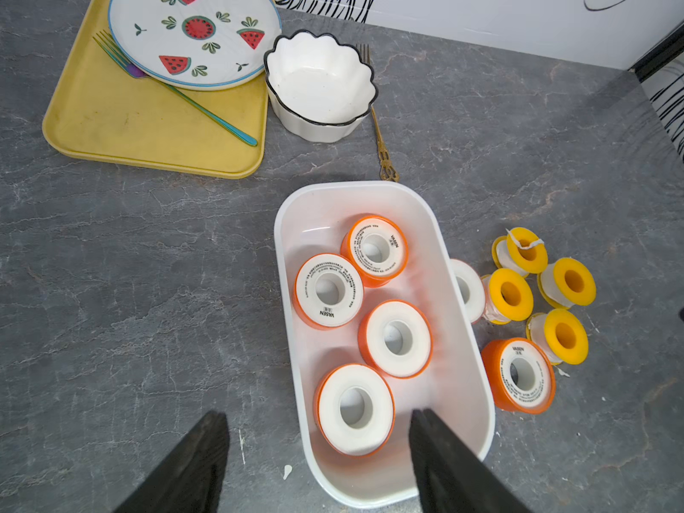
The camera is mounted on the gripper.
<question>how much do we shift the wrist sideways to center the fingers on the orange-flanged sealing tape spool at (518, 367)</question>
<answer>Right 22.4 cm</answer>
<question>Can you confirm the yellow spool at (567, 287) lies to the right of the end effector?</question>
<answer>Yep</answer>
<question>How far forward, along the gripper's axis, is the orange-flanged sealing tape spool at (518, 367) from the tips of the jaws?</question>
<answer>About 17.1 cm</answer>
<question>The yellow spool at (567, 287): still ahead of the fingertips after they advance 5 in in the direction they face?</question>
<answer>Yep</answer>
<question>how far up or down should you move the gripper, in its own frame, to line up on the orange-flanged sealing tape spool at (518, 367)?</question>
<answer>Down 15.7 cm</answer>
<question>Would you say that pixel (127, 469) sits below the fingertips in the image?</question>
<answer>Yep</answer>
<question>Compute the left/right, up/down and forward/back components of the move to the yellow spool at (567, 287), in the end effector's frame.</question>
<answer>Right 30.6 cm, down 10.0 cm and forward 23.6 cm</answer>
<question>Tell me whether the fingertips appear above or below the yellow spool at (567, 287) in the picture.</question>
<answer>Below</answer>
